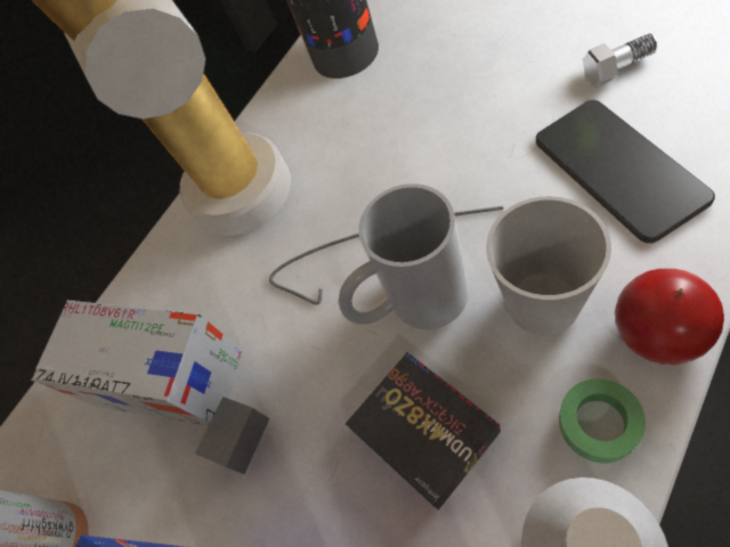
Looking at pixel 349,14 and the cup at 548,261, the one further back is pixel 349,14.
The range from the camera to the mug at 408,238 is 455 mm.
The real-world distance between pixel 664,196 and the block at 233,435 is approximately 383 mm.
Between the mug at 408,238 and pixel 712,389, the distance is 937 mm.
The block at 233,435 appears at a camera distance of 424 mm.
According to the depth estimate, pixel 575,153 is 496 mm from the camera.
